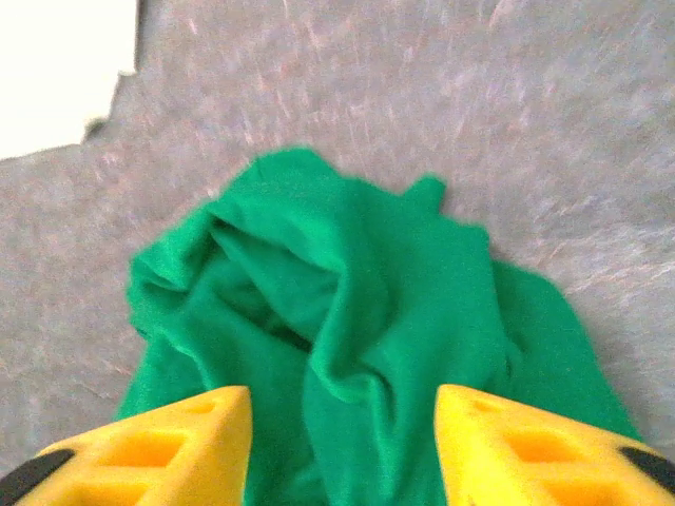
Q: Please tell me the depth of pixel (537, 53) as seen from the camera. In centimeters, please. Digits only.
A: 20.3
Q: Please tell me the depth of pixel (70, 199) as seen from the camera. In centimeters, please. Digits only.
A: 40.7
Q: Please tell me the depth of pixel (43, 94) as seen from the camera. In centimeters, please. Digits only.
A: 44.3
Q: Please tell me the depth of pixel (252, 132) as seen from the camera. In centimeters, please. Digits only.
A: 29.3
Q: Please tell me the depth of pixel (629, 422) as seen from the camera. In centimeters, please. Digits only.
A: 14.5
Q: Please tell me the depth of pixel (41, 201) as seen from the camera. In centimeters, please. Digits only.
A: 43.7
